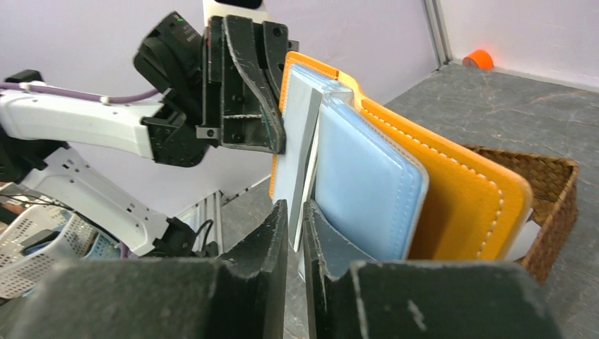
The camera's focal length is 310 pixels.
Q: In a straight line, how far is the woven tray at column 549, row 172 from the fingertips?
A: Estimated at 371 millimeters.
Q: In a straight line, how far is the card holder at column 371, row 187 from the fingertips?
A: Estimated at 54 millimeters.
